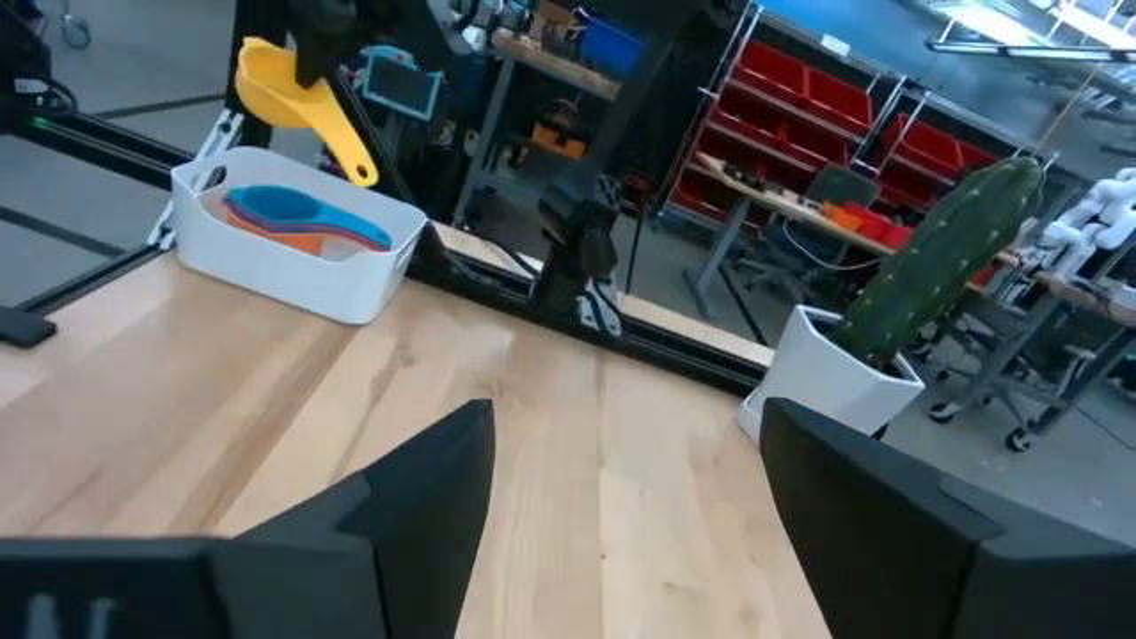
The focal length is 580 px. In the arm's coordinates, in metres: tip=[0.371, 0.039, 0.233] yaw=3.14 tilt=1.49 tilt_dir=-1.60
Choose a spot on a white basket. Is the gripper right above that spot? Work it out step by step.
White basket: pixel (284, 249)
Spot straight below the gripper: below the picture
Offset right in the picture ≈ -0.203 m
Offset up in the picture ≈ 0.353 m
Picture right, in the arm's axes = (cos(yaw), sin(yaw)) = (cos(3.14), sin(3.14)) = (-1.000, 0.002)
Picture up, in the arm's axes = (-sin(yaw), cos(yaw)) = (-0.002, -1.000)
Move = offset right · picture right + offset up · picture up = -0.203 · (-1.000, 0.002) + 0.353 · (-0.002, -1.000) = (0.202, -0.353) m
New position = tip + move = (0.371, 0.039) + (0.202, -0.353) = (0.573, -0.314) m
Distance to move = √(0.202² + (-0.353)²) = 0.407 m
Lined up (within 0.02 m)? 0.407 ≥ 0.02, so no
